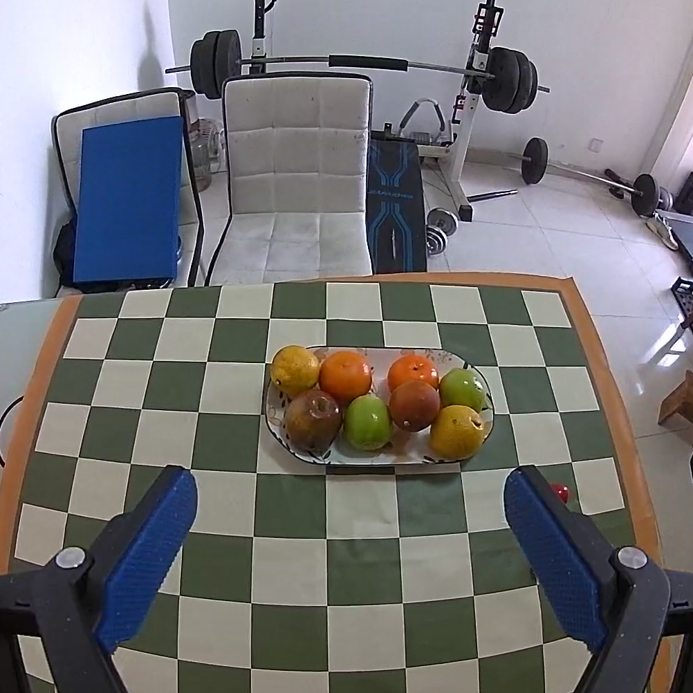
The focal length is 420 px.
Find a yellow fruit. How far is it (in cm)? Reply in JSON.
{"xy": [458, 428], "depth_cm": 43.7}
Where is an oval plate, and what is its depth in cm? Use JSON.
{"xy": [408, 447], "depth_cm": 48.8}
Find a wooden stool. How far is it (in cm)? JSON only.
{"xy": [692, 400], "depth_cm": 120.4}
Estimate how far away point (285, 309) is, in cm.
61.1
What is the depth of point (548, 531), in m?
0.09
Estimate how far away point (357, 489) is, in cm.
46.7
